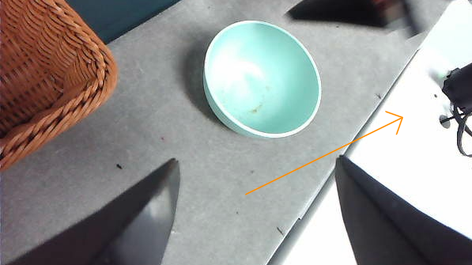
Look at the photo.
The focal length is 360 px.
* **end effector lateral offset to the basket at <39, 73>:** Left 0.185 meters
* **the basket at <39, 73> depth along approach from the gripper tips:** 0.181 meters
